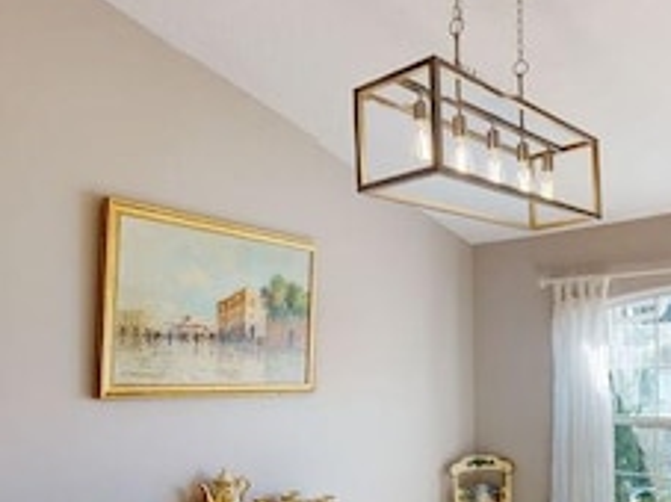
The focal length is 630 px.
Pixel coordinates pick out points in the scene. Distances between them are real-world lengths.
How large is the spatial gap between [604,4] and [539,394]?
2392 millimetres

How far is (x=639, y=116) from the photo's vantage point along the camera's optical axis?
8.51ft

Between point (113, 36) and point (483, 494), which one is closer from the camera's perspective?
point (113, 36)

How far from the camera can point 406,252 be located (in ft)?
12.7

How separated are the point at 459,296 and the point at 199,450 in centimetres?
198

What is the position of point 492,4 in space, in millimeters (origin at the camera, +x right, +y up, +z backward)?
(586, 835, -2287)

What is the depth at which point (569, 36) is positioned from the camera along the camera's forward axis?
231 centimetres

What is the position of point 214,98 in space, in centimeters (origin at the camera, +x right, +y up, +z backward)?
(-47, 64, -319)

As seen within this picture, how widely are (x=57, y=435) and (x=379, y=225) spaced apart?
6.39 feet

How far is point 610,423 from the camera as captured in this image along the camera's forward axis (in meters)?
3.30

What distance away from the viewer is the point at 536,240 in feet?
12.8

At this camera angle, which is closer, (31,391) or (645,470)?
(31,391)

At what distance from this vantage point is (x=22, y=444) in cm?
251

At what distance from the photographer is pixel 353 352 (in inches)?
139

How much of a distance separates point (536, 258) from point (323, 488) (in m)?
1.93

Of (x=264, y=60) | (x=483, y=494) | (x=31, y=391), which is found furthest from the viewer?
(x=483, y=494)

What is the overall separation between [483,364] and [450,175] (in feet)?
9.37

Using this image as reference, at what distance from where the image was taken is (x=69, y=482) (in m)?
2.57

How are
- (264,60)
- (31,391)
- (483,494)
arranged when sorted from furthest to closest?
(483,494) → (264,60) → (31,391)

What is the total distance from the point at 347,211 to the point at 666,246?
5.89 ft

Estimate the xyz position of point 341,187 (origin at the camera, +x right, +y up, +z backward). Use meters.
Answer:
(0.10, 0.31, -3.59)

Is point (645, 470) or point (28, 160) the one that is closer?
point (28, 160)

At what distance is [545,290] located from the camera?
380 centimetres
